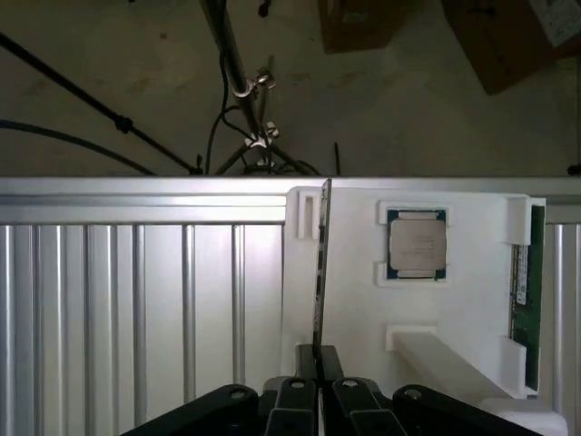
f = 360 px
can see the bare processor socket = no
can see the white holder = yes
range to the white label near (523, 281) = 0.265 metres
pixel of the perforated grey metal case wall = no perforated grey metal case wall visible
